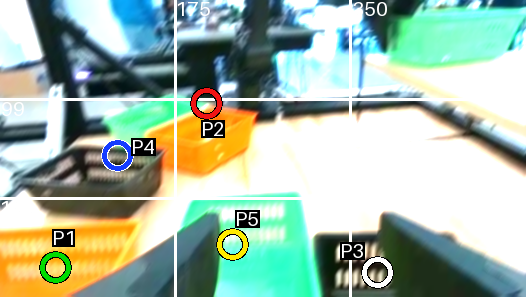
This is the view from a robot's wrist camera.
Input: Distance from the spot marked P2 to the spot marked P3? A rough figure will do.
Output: It comes to 26 in.
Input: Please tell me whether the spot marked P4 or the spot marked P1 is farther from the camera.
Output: The spot marked P4, by depth.
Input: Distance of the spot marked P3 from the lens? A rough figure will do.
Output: Depth: 11 in.
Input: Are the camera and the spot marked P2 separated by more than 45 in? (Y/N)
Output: N.
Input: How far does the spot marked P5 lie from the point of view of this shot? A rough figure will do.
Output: The depth is 14 in.
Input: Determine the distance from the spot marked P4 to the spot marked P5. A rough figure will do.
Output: Approximately 10 in.
